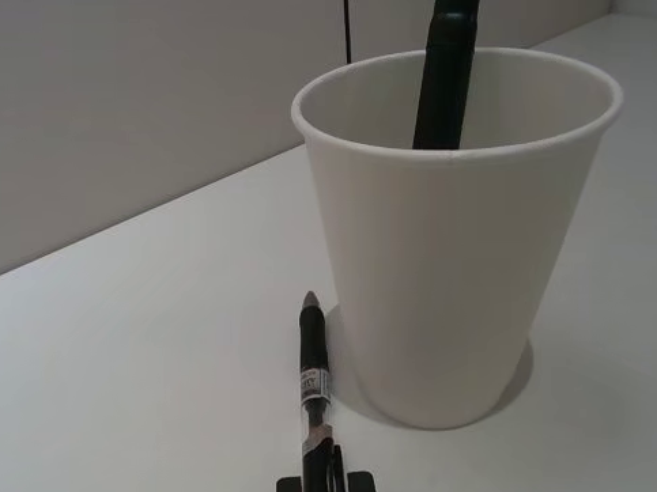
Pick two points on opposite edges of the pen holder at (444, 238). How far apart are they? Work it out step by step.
Physical span ≈ 7.8 cm
Edges: (311, 170), (552, 266)
Span in pixels = √((552 - 311)² + (266 - 170)²) = 259 px
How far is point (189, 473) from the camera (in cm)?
19.7
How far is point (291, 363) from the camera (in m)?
0.24
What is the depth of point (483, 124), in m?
0.19
